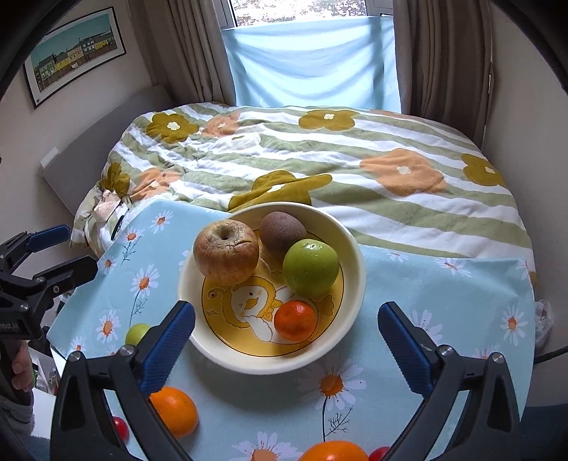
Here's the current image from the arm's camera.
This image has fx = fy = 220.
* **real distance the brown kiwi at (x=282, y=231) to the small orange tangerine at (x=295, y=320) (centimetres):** 9.8
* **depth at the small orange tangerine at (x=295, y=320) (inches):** 6.9
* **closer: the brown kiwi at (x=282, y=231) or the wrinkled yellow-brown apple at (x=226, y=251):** wrinkled yellow-brown apple
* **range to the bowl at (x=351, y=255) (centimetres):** 21.4
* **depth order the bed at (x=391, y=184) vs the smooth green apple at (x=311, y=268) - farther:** bed
